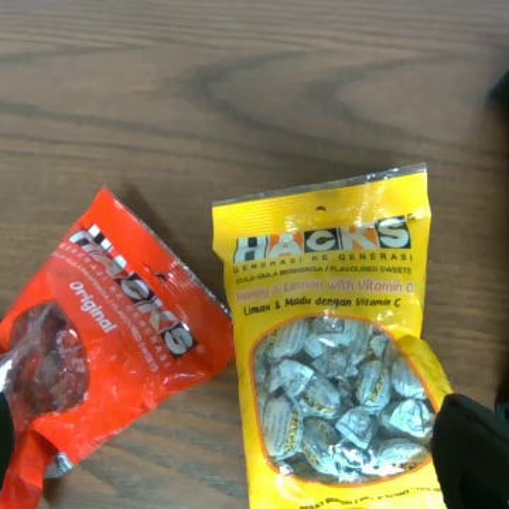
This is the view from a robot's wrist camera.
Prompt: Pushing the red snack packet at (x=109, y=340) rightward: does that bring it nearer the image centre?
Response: yes

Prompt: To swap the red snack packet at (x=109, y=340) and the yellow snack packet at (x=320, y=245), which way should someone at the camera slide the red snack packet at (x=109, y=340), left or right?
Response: right

